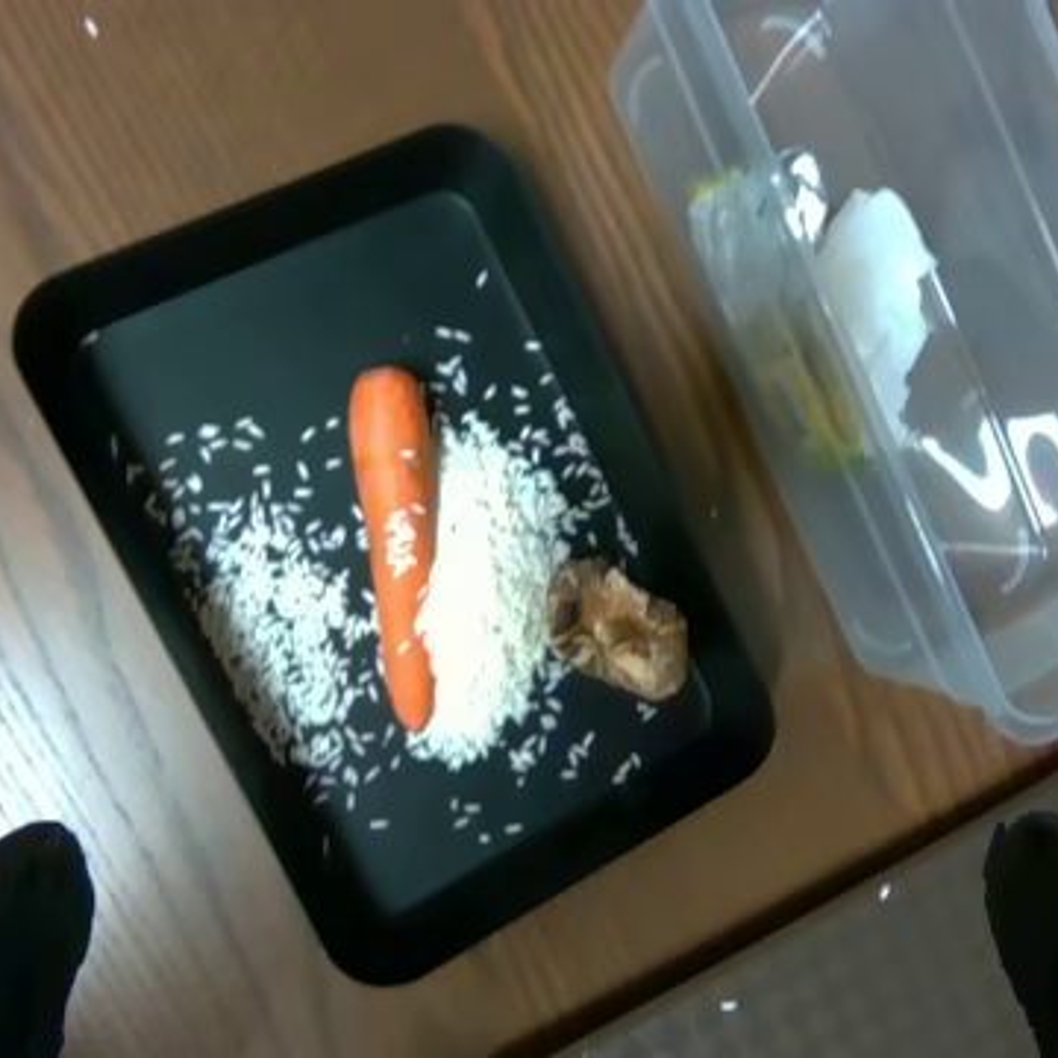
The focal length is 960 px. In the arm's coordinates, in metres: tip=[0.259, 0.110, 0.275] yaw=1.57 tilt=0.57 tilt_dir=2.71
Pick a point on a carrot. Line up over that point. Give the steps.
Carrot: pixel (389, 421)
Where the gripper would land: (348, 653)
Gap right in the image ≈ 0.012 m
Gap up in the image ≈ 0.086 m
Image right, in the arm's axes = (cos(yaw), sin(yaw)) = (cos(1.57), sin(1.57)) = (0.001, 1.000)
Image up, in the arm's axes = (-sin(yaw), cos(yaw)) = (-1.000, 0.001)
Move = gap right * image right + gap up * image up = 0.012 * (0.001, 1.000) + 0.086 * (-1.000, 0.001) = (-0.086, 0.012) m
Target = tip + move = (0.259, 0.110) + (-0.086, 0.012) = (0.173, 0.122) m
Distance to move = sqrt((-0.086)^2 + 0.012^2) = 0.087 m
Lined up to begin with (within 0.02 m)? 0.087 >= 0.02, so no
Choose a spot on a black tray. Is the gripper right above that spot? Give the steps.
Black tray: pixel (224, 324)
Where the gripper would land: (348, 653)
Gap right in the image ≈ -0.049 m
Gap up in the image ≈ 0.125 m
Image right, in the arm's axes = (cos(yaw), sin(yaw)) = (cos(1.57), sin(1.57)) = (0.001, 1.000)
Image up, in the arm's axes = (-sin(yaw), cos(yaw)) = (-1.000, 0.001)
Move = gap right * image right + gap up * image up = -0.049 * (0.001, 1.000) + 0.125 * (-1.000, 0.001) = (-0.125, -0.049) m
Target = tip + move = (0.259, 0.110) + (-0.125, -0.049) = (0.134, 0.061) m
Distance to move = sqrt((-0.125)^2 + (-0.049)^2) = 0.134 m
Lined up (within 0.02 m)? 0.134 >= 0.02, so no
